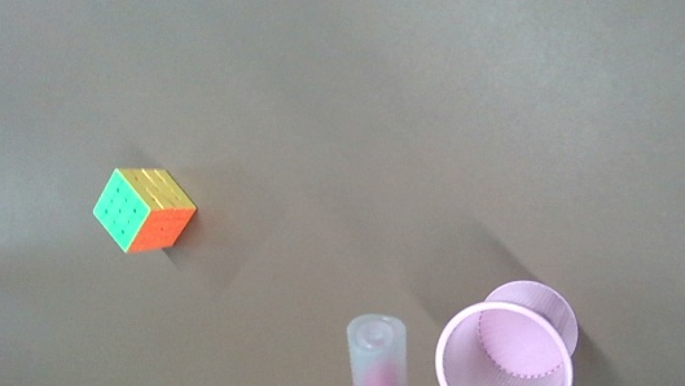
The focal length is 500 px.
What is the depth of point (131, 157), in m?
0.555
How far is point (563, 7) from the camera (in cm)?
36.8
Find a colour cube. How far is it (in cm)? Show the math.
Pixel: (144, 210)
Opposite edges: (112, 171), (173, 244)
Span in the image = √((173 − 112)² + (244 − 171)²) = 95 px
True span ≈ 9.3 cm
Depth = focal length × true span ÷ span in the image = 500 × 9.3 ÷ 95 = 48.9 cm
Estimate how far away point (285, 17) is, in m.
0.457
